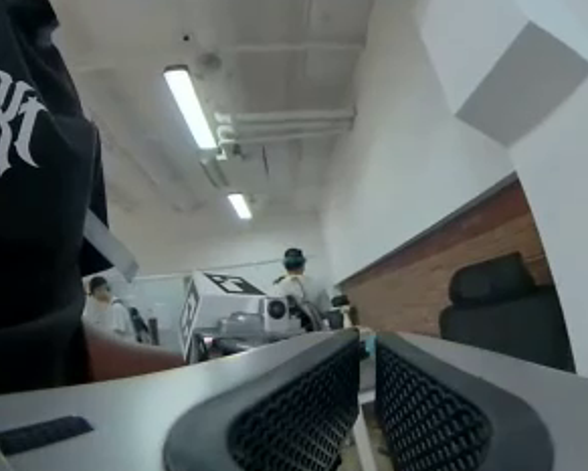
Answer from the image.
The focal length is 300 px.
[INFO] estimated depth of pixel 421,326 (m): 2.29
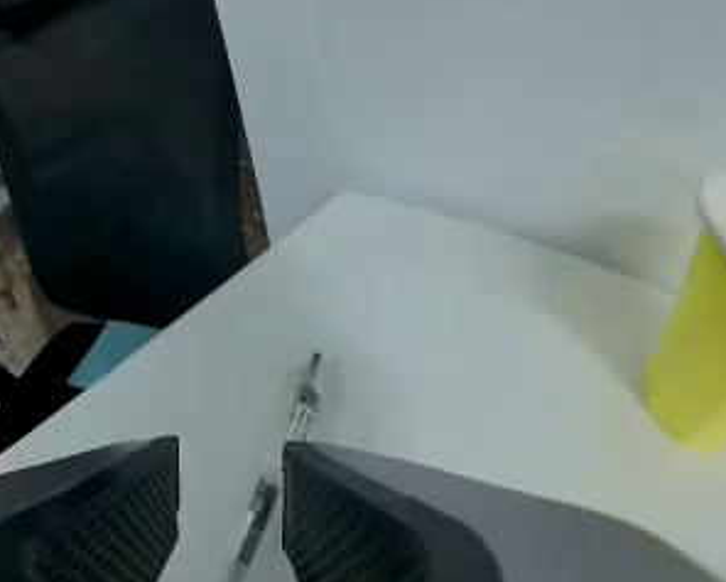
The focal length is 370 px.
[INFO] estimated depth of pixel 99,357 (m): 0.52
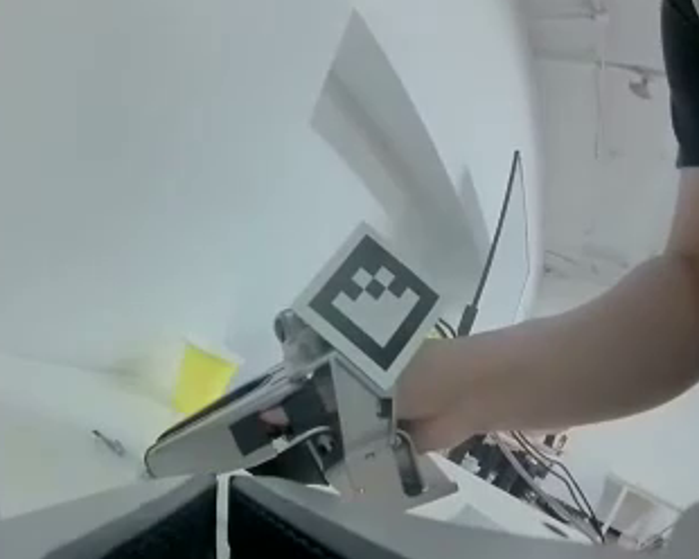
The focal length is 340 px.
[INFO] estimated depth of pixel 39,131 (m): 0.22
